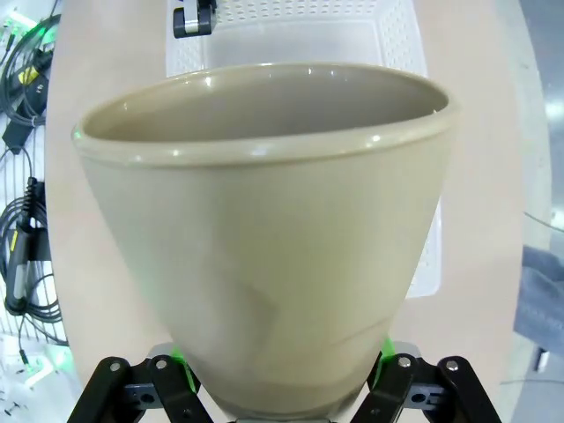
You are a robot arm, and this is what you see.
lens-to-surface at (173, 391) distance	0.081 m
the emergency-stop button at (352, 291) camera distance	not in frame
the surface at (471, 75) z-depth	0.304 m
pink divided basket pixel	not in the image
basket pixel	(300, 39)
